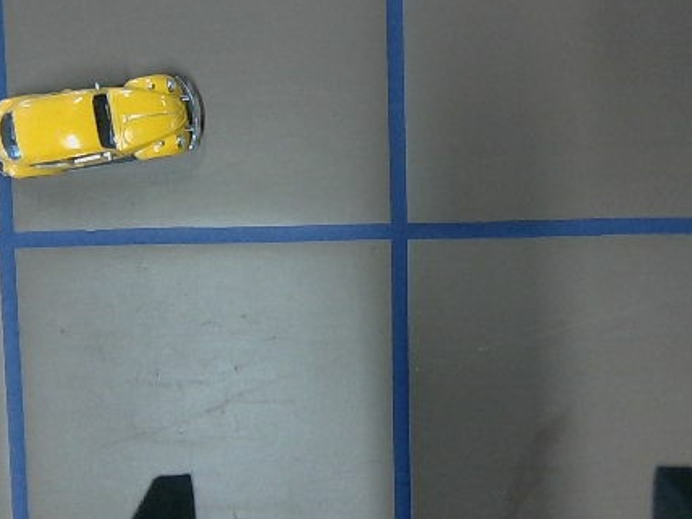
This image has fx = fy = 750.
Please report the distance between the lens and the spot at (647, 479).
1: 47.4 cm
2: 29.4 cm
1: 47.4 cm
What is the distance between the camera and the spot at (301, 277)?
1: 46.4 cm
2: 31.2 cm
1: 46.4 cm
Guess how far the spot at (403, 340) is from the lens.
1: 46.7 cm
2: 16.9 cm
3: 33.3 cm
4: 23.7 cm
1: 46.7 cm
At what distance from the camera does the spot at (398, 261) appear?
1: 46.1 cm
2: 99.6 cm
1: 46.1 cm
